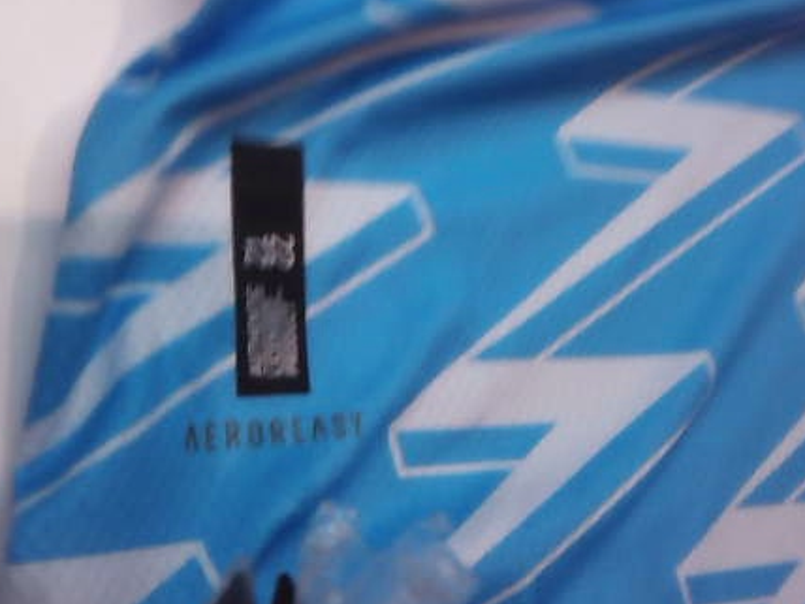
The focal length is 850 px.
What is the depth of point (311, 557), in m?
0.169
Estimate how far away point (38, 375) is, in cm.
15.0
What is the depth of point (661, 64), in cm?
23.5
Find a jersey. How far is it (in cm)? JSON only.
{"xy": [576, 185], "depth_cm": 21.8}
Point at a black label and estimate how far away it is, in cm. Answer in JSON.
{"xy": [271, 283], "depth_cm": 17.6}
